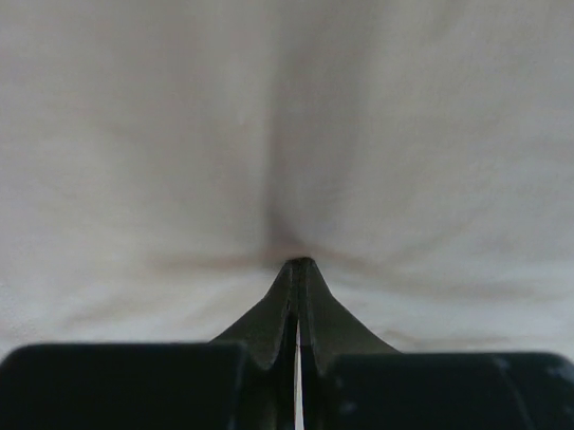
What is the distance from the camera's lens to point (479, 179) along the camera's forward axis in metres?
0.124

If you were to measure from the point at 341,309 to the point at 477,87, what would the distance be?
0.223ft

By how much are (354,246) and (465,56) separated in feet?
0.228

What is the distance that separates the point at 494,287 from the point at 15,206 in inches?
6.86

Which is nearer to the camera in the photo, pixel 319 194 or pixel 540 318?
pixel 319 194

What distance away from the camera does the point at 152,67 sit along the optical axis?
11.2 cm

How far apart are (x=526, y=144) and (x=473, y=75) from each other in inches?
1.09

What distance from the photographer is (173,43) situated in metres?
0.108

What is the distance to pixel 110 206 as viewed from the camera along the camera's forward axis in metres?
0.143

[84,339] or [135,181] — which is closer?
[135,181]

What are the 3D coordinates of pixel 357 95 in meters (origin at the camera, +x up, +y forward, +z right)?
(0.032, 0.112, 0.019)

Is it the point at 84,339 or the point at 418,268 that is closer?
the point at 418,268

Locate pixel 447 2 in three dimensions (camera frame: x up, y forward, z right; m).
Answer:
(0.050, 0.096, 0.038)

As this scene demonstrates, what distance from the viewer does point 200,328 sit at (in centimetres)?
18.0

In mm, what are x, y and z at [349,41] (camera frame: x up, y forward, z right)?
(44, 104, 16)

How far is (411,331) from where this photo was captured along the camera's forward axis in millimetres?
167

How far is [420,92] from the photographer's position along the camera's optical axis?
11.0 cm

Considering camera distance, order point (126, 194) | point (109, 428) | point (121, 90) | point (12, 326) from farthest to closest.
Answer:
point (12, 326)
point (126, 194)
point (121, 90)
point (109, 428)

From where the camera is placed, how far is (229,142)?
0.124 metres

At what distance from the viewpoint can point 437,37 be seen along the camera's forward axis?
101mm

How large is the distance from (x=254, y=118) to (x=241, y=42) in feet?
0.069

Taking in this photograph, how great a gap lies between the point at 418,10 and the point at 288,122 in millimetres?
44

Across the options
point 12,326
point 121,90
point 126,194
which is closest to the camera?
point 121,90
